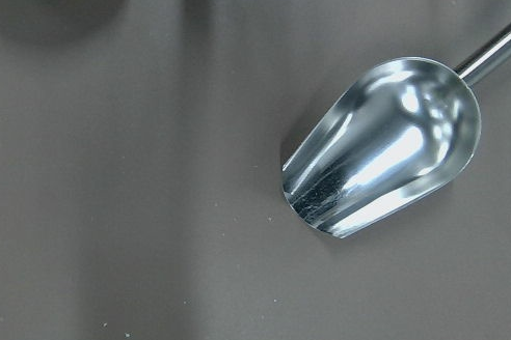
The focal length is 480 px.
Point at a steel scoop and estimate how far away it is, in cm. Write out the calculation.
Pixel: (380, 149)
Endpoints: (403, 58), (461, 171)
Size in pixels = sqrt((461 - 403)^2 + (171 - 58)^2) = 127 px
Physical size ≈ 9.0 cm
Depth = focal length * physical size / size in pixels = 480 * 9.0 / 127 = 34.0 cm
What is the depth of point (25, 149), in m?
0.383
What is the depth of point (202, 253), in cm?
37.5
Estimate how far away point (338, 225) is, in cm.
36.0
